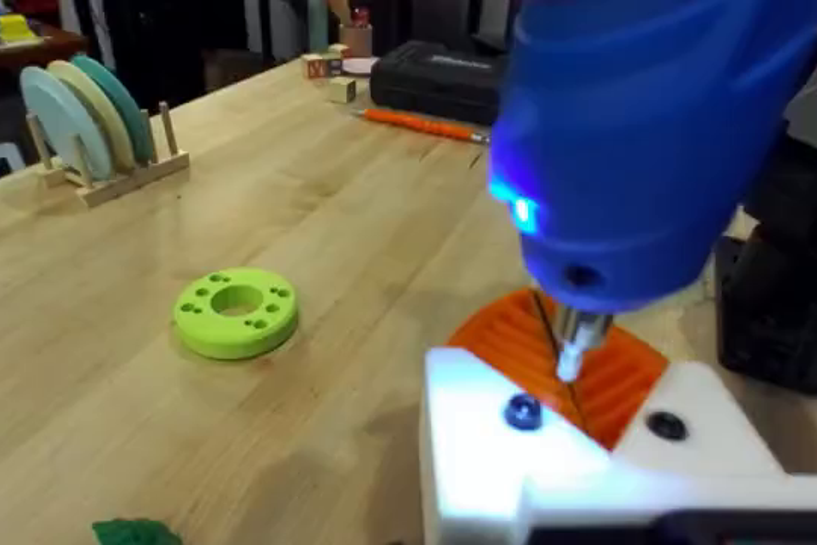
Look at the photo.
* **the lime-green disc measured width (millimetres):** 87
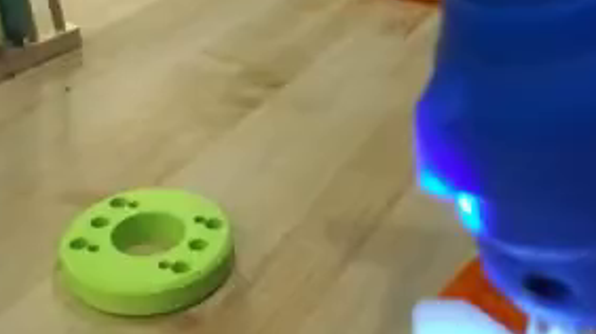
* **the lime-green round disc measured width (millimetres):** 88
